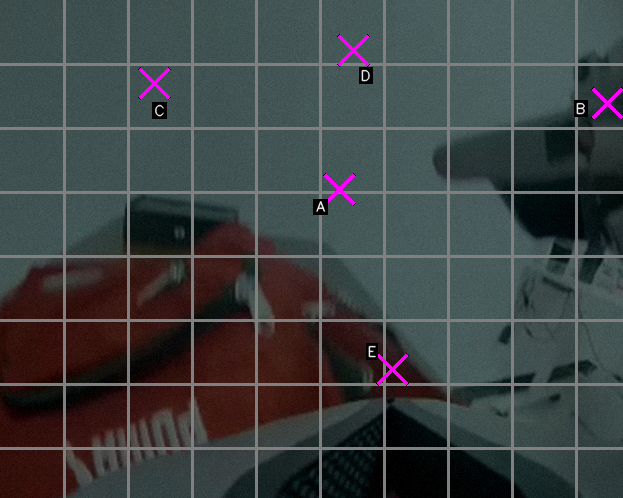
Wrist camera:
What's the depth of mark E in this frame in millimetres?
It's about 225 mm away.
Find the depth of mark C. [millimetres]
Close to 725 mm.
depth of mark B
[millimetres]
108 mm.
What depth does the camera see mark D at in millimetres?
It's about 780 mm away.
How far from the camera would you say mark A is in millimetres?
Close to 902 mm.
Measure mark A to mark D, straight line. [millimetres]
The distance is about 403 mm.
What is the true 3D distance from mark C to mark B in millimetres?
That's roughly 902 mm.
